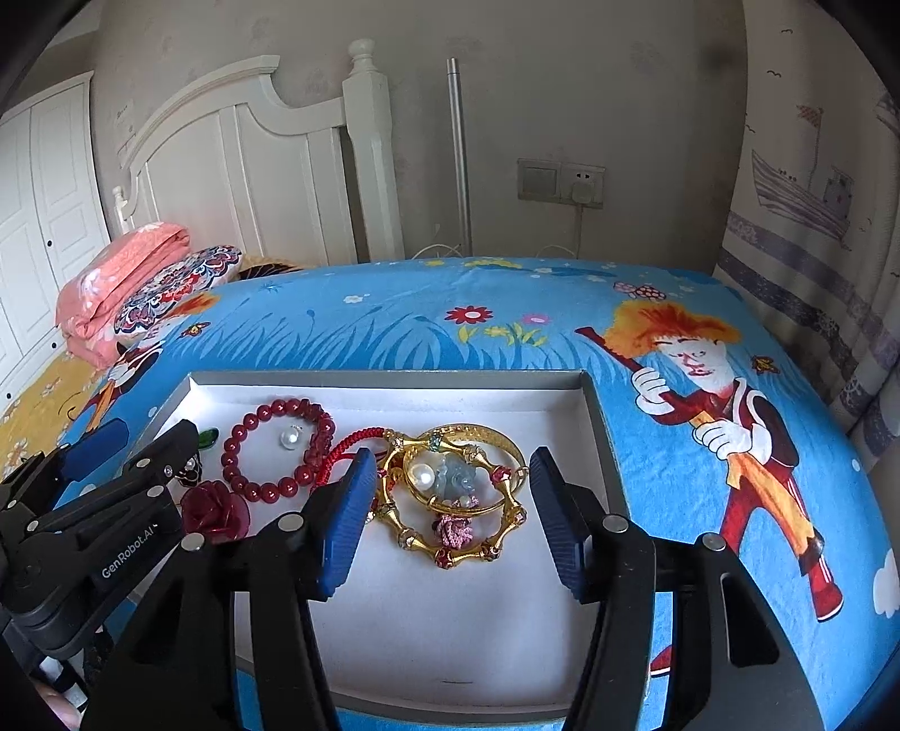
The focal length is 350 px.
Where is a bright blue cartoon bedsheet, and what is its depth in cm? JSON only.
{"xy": [723, 440], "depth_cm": 17.5}
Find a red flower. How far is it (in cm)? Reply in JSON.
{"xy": [464, 315], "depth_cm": 31.0}
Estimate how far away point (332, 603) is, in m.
0.125
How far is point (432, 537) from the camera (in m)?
0.148
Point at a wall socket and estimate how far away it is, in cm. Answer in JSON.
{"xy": [548, 181], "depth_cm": 59.7}
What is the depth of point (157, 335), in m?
0.334
